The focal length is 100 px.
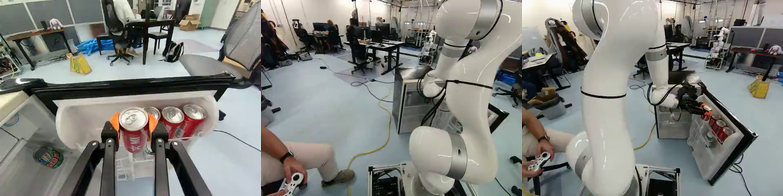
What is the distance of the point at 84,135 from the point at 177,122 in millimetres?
252

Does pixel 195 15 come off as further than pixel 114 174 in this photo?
Yes

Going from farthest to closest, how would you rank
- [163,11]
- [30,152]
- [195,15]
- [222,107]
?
[195,15]
[163,11]
[222,107]
[30,152]

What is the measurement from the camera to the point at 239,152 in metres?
0.846

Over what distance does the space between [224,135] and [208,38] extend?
15.532 feet

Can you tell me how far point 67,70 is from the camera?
207.9 centimetres

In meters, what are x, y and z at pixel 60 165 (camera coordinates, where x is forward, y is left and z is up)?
(0.437, 0.339, -0.290)

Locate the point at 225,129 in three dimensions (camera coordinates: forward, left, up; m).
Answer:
(1.015, -0.965, -0.297)

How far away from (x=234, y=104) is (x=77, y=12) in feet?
12.605

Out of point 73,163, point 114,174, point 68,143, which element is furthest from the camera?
point 73,163

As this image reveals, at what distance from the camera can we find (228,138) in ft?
3.094

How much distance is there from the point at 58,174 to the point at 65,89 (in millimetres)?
439

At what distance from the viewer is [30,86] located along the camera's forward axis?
7.96 inches

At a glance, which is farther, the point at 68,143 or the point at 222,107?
the point at 222,107

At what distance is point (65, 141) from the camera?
0.221 meters

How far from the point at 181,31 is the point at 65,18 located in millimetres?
5341

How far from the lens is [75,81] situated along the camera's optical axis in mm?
1736

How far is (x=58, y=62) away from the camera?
7.828ft

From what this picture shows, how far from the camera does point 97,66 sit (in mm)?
2188

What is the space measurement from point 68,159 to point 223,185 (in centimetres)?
106.0

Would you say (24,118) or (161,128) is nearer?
(161,128)

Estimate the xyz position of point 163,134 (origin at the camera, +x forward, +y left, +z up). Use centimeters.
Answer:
(13.7, -4.1, -4.6)

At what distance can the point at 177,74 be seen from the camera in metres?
1.884
